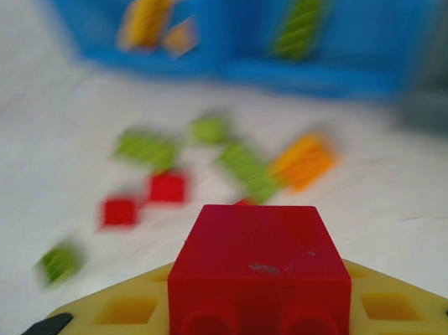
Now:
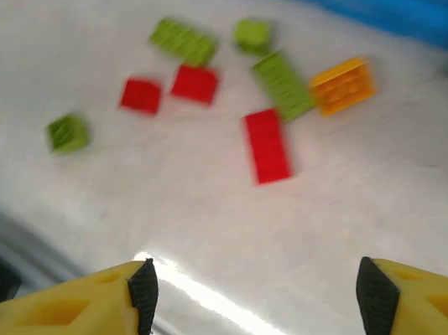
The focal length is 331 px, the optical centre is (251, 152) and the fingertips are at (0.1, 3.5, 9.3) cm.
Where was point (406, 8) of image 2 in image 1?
[343, 80]
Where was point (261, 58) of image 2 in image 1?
[223, 149]
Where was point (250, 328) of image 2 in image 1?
out of view
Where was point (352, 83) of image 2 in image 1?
[315, 156]
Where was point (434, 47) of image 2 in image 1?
[381, 104]
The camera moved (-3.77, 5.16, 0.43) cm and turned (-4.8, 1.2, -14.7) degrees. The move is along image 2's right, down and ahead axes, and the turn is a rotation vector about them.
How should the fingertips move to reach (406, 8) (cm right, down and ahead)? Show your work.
In image 1: (343, 80)
Lens distortion: small
Without the rotation = (343, 80) rotated by (4.8, -1.2, 14.7) degrees = (356, 77)
Shift in y = 77 - 8 = 69 px
Pixels from centre = 77 - 152 = -75 px
Depth = (focal length * move down - pixels from centre * move ahead) / shift = (331 * 5.16 - (-75) * 0.43) / 69 = (1707.96 - (-32.25)) / 69 = 1740.21 / 69 = 25.2 cm
Right of the camera ~ 12.0 cm
Down from the camera ~ -11.1 cm
Offset = (right, down, depth) - fingertips = (12.0, -11.1, 25.2) - (0.1, 3.5, 9.3) = (11.9, -14.6, 15.9) cm
Between the fingers? no
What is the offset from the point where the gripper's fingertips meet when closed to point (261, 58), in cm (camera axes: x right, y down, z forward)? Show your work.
In image 1: (223, 149)
Lens distortion: small
Without the rotation = (223, 149) rotated by (4.8, -1.2, 14.7) degrees = (221, 113)
Shift in y = 113 - 58 = 55 px
Pixels from centre = 113 - 152 = -39 px
Depth = (focal length * move down - pixels from centre * move ahead) / shift = (331 * 5.16 - (-39) * 0.43) / 55 = (1707.96 - (-16.77)) / 55 = 1724.73 / 55 = 31.4 cm
Right of the camera ~ 1.0 cm
Down from the camera ~ -9.1 cm
Offset = (right, down, depth) - fingertips = (1.0, -9.1, 31.4) - (0.1, 3.5, 9.3) = (0.9, -12.6, 22.1) cm
Between the fingers? no
